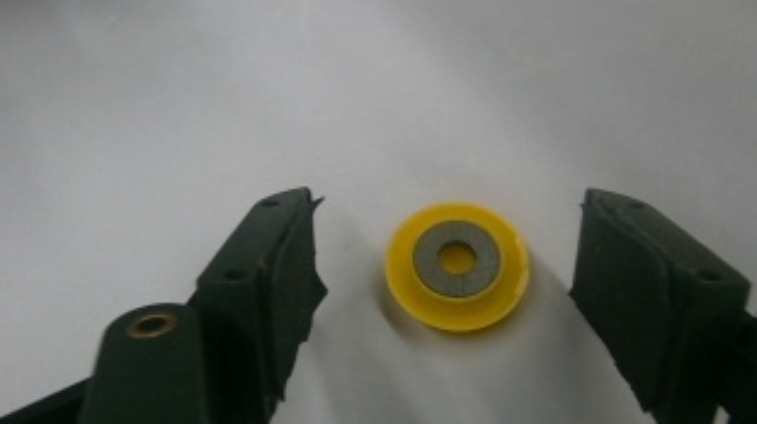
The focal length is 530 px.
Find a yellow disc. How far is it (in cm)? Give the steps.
Location: (464, 313)
Opposite edges: (386, 266), (527, 266)
Apparent size = 527 - 386 = 141 px
Actual size ≈ 2.9 cm
Depth = focal length × actual size / apparent size = 530 × 2.9 / 141 = 10.9 cm
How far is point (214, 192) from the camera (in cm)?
13.0
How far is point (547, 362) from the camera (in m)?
0.103
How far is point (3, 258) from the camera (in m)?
0.123
